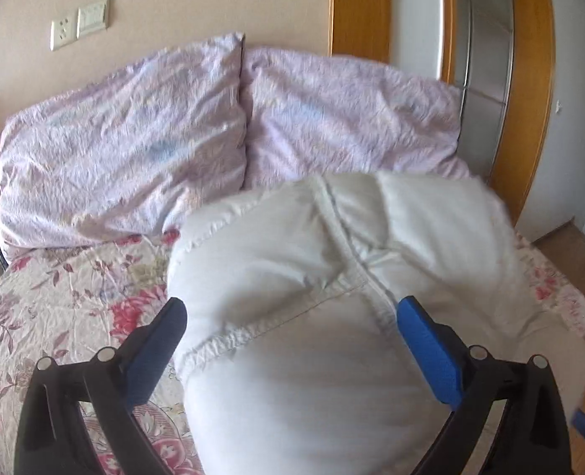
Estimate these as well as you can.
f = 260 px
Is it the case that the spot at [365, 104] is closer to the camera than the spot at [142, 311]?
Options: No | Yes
No
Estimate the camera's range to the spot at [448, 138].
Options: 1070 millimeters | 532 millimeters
532 millimeters
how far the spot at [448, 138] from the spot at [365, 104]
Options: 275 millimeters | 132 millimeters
275 millimeters
